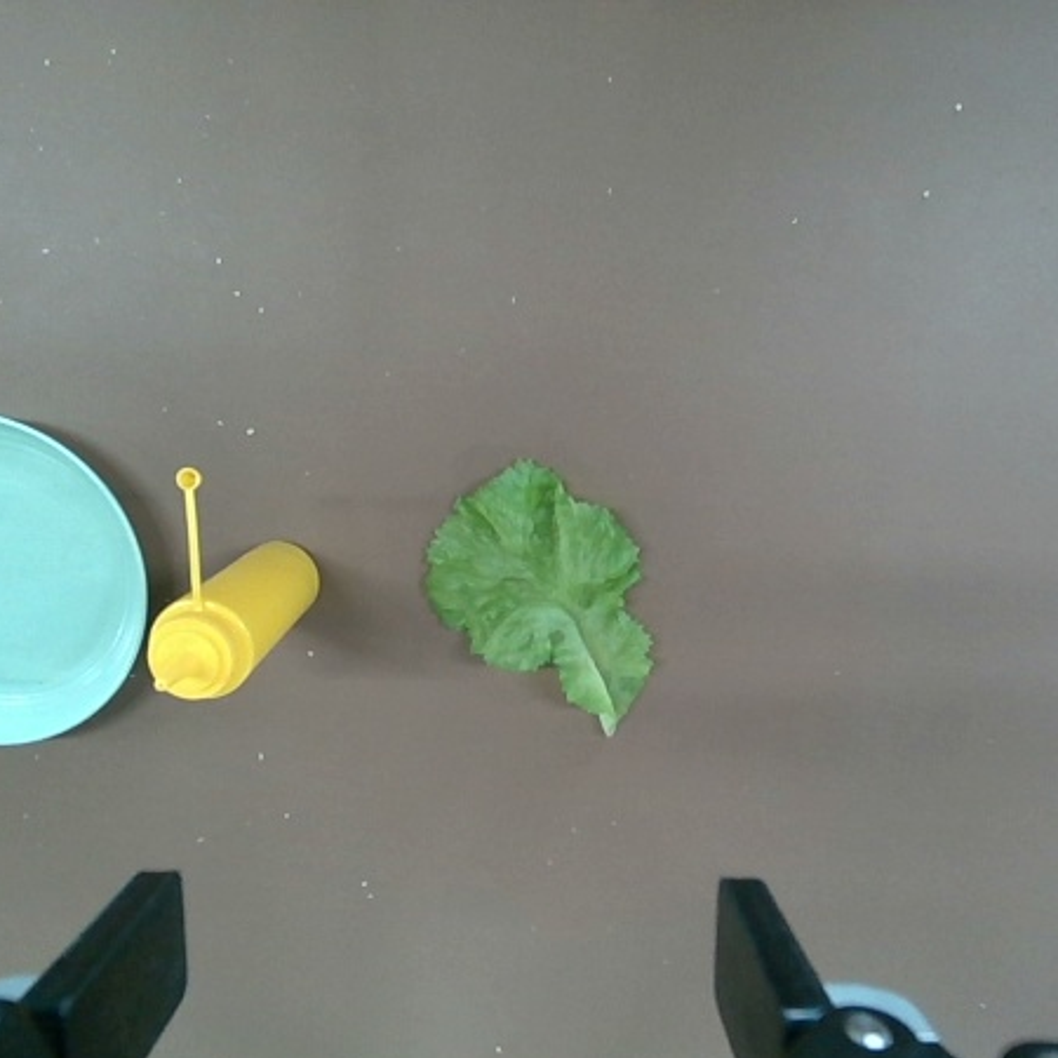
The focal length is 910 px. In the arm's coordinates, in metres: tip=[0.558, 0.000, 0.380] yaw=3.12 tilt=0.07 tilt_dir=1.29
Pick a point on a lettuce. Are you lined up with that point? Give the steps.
Lettuce: at (530, 565)
Going straight down, the gripper lands at: (505, 552)
Gap right in the image ≈ 0.014 m
Gap up in the image ≈ -0.009 m
Image right, in the arm's axes = (cos(yaw), sin(yaw)) = (cos(3.12), sin(3.12)) = (-1.000, 0.022)
Image up, in the arm's axes = (-sin(yaw), cos(yaw)) = (-0.022, -1.000)
Move = gap right * image right + gap up * image up = 0.014 * (-1.000, 0.022) + (-0.009) * (-0.022, -1.000) = (-0.014, 0.009) m
New position = tip + move = (0.558, 0.000) + (-0.014, 0.009) = (0.544, 0.009) m
Distance to move = sqrt((-0.014)^2 + 0.009^2) = 0.017 m
Lined up (within 0.02 m)? 0.017 < 0.02, so yes
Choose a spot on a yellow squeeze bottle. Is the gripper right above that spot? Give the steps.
Yellow squeeze bottle: at (212, 635)
Going straight down, the gripper lands at: (505, 552)
Gap right in the image ≈ -0.125 m
Gap up in the image ≈ -0.013 m
Image right, in the arm's axes = (cos(yaw), sin(yaw)) = (cos(3.12), sin(3.12)) = (-1.000, 0.022)
Image up, in the arm's axes = (-sin(yaw), cos(yaw)) = (-0.022, -1.000)
Move = gap right * image right + gap up * image up = -0.125 * (-1.000, 0.022) + (-0.013) * (-0.022, -1.000) = (0.125, 0.010) m
New position = tip + move = (0.558, 0.000) + (0.125, 0.010) = (0.683, 0.010) m
Distance to move = sqrt(0.125^2 + 0.010^2) = 0.125 m
Lined up (within 0.02 m)? 0.125 >= 0.02, so no
